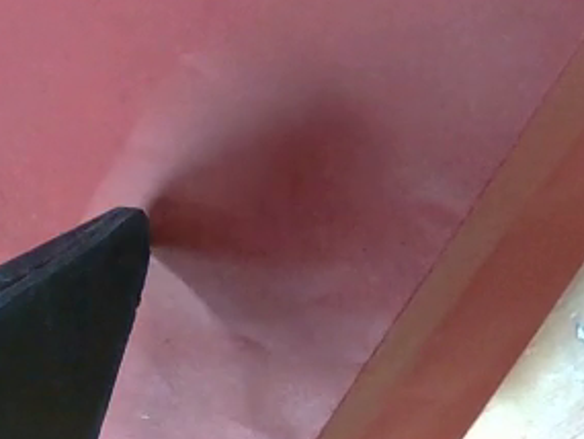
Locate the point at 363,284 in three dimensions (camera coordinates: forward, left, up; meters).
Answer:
(0.141, -0.013, -0.011)

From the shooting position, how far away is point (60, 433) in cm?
12.5

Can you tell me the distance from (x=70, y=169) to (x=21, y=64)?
2.5cm

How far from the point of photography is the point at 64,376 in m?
0.125

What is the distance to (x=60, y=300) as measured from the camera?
12.2 cm

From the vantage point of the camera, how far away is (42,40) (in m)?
0.168

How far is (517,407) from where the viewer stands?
288 millimetres

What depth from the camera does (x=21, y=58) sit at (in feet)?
0.561

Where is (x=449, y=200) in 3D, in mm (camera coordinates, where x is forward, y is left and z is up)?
(132, -26, 3)

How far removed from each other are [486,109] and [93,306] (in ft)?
0.230

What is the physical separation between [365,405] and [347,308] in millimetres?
29

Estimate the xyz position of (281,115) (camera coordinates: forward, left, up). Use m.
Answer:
(0.144, 0.002, 0.019)

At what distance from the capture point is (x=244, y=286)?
0.152 m

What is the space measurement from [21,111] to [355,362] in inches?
3.39

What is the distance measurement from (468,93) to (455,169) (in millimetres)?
13

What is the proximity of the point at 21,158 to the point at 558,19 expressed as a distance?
112 millimetres

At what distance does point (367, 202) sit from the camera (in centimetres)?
13.8

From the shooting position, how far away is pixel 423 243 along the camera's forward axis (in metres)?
0.135
